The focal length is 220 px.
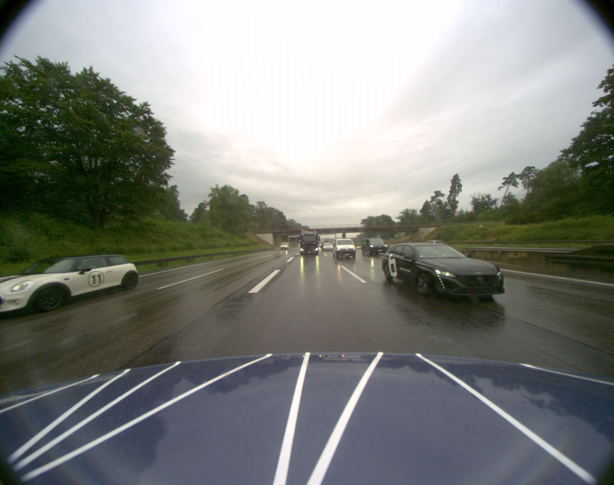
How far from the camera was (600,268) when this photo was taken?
17.6 ft

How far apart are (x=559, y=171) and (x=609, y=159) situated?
33.3ft

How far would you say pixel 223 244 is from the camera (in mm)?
35669

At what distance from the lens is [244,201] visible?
5555cm

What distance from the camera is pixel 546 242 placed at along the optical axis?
98.7ft

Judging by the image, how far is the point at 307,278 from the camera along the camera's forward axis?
9898 mm

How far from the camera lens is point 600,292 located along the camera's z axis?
17.6ft

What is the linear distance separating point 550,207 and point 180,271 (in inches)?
2456

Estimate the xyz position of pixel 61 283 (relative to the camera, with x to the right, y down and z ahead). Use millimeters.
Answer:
(-6729, 1063, 5886)

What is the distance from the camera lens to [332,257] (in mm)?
22996

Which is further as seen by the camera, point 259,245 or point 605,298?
point 259,245

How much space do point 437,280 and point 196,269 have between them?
15.3 m

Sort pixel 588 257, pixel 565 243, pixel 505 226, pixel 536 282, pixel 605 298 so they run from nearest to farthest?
1. pixel 605 298
2. pixel 588 257
3. pixel 536 282
4. pixel 565 243
5. pixel 505 226

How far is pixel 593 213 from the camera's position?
117 feet

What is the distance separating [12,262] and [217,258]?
53.8 feet

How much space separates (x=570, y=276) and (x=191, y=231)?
3784 centimetres

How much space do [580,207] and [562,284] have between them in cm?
5129

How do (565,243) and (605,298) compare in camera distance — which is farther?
(565,243)

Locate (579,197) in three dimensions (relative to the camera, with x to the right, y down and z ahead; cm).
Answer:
(4962, -874, 3944)

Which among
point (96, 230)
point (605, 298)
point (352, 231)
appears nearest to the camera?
point (605, 298)

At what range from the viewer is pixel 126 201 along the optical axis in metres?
20.5

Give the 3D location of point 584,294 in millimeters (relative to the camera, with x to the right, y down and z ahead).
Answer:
(7475, 1332, 5838)

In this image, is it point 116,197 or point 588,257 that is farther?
point 116,197
